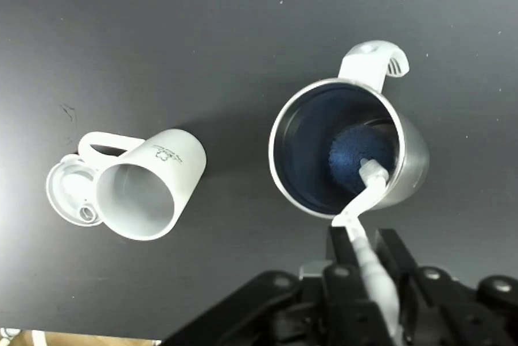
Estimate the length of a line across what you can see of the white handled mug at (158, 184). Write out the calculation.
Real span ≈ 10.2 cm
Edge pixels: (92, 187), (197, 183)
Apparent span = √((197 − 92)² + (187 − 183)²) = 105 px
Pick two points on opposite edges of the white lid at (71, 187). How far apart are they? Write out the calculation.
Real span ≈ 9.1 cm
Edge pixels: (68, 155), (75, 224)
Apparent span = √((75 − 68)² + (224 − 155)²) = 69 px
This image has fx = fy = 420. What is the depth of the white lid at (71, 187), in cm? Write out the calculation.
Depth = focal length × real span ÷ apparent span = 420 × 9.1 ÷ 69 = 55.4 cm
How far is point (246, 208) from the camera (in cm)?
53.6
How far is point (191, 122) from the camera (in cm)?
48.9
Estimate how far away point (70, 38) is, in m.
0.46
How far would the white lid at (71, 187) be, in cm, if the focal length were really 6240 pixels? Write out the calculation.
Depth = focal length × real span ÷ apparent span = 6240 × 9.1 ÷ 69 = 823.0 cm
